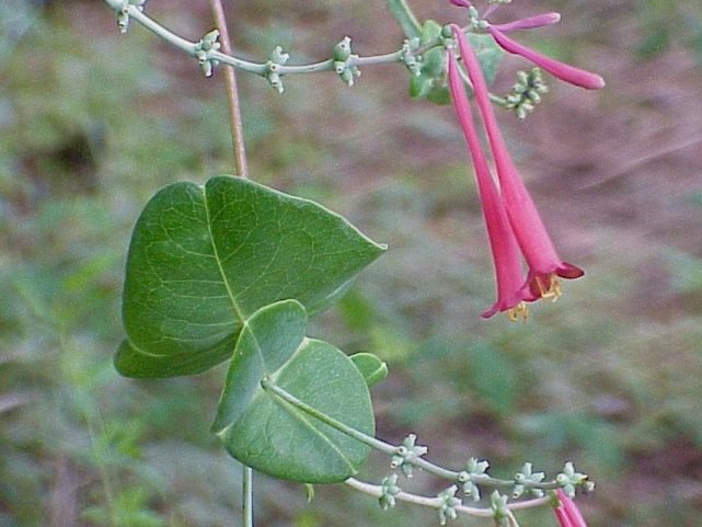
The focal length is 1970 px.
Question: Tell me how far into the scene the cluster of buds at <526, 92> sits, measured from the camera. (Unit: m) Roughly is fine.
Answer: about 0.35 m

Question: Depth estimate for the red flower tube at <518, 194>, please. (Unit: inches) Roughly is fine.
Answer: about 13 in

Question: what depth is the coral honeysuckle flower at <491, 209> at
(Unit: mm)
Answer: about 329 mm

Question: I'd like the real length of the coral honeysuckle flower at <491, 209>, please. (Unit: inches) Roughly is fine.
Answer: about 2 in

